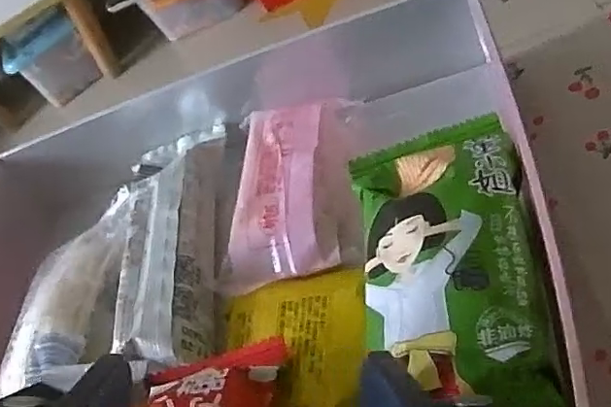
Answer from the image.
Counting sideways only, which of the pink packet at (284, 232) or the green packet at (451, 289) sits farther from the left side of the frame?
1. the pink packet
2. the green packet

2

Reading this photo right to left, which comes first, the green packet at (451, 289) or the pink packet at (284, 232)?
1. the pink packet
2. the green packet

2

